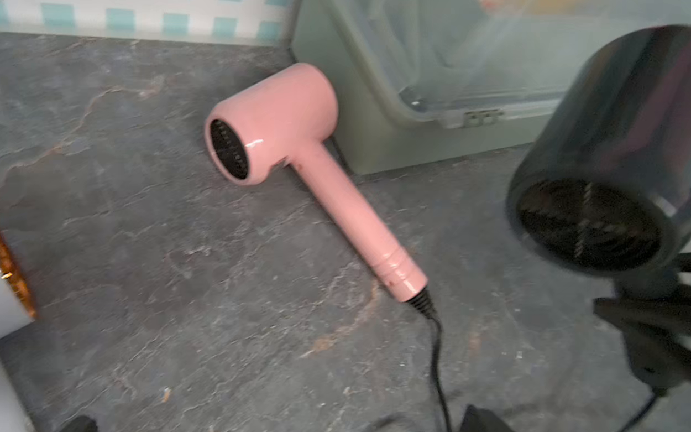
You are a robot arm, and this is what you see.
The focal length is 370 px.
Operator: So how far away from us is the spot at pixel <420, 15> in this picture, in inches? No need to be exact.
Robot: Around 12 inches
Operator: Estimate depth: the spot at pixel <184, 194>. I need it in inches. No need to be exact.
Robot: Around 12 inches
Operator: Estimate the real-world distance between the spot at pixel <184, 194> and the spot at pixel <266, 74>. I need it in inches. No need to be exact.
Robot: Around 7 inches
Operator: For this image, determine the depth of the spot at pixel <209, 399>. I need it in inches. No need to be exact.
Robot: Around 10 inches
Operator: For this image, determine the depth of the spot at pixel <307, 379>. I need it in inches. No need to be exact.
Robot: Around 11 inches
